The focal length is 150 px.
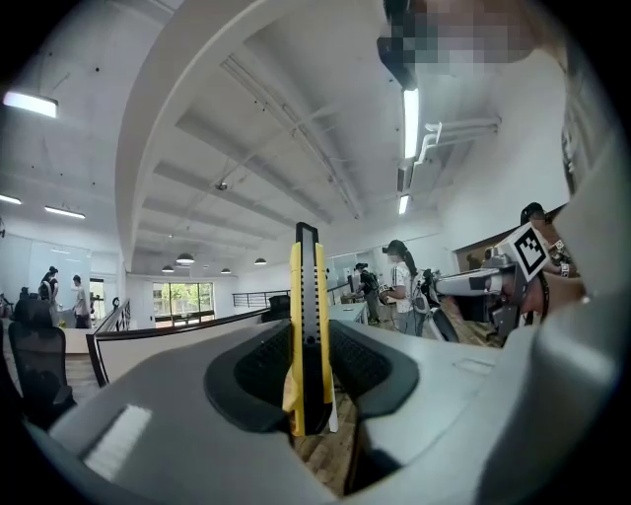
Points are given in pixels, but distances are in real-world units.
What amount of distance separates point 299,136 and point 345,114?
0.807 metres

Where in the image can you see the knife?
[308, 324]

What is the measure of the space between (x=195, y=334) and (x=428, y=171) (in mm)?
5073

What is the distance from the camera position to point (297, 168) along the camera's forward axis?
3.105m

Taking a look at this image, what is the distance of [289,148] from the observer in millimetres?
2506

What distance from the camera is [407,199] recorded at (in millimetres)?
3443

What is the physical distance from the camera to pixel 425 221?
486.7 cm

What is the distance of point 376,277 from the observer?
3.913m

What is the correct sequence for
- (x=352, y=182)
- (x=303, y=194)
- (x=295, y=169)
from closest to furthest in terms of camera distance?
(x=295, y=169) < (x=352, y=182) < (x=303, y=194)

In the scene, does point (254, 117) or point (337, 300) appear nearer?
point (254, 117)

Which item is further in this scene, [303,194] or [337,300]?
[303,194]

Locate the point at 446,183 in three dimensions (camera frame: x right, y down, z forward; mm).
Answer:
(4033, -2036, 3399)

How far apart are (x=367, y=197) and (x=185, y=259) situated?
5.814m

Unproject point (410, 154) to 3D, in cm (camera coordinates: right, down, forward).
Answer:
(153.7, -152.7, 186.0)

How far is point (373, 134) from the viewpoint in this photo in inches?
85.33

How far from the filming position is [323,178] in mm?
3553

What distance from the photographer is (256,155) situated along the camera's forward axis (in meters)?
2.557

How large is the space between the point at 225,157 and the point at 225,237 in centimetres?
442.6
